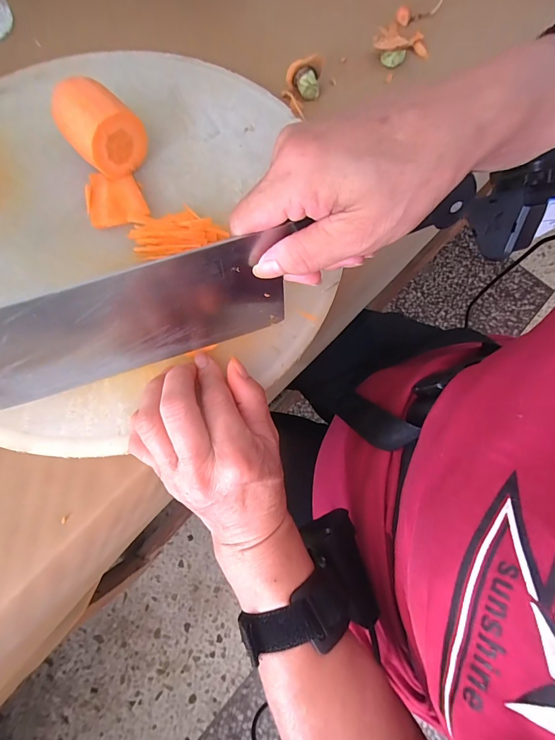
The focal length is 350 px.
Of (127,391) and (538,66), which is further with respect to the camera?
(127,391)

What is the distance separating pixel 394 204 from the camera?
15.0cm

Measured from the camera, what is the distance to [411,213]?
15.6 centimetres

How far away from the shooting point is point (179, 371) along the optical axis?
20.9 cm

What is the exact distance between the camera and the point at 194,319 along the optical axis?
0.781 feet

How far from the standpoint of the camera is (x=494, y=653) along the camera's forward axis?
0.421 feet

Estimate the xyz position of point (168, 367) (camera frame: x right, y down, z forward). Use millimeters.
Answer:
(-73, -2, 237)

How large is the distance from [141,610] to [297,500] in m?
0.605

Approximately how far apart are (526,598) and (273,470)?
12.7 centimetres

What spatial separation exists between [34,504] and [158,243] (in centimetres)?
19.0

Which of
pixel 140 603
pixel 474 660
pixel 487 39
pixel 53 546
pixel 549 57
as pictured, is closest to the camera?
pixel 474 660

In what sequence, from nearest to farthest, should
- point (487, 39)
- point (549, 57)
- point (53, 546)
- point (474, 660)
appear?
point (474, 660)
point (549, 57)
point (53, 546)
point (487, 39)

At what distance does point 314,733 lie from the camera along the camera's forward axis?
187 mm

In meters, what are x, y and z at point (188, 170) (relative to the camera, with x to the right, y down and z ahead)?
(-0.072, -0.161, 0.286)

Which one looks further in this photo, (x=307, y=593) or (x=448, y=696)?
(x=307, y=593)

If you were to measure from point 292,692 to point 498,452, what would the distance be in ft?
0.569

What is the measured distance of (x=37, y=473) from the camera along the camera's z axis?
0.712ft

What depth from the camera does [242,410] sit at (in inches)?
8.51

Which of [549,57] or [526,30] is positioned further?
[526,30]

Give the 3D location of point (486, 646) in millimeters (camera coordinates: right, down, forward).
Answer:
(77, 102, 131)

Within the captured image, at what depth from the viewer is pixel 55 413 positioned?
0.739 ft

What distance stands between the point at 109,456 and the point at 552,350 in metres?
0.259

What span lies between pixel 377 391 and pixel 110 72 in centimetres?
37.0
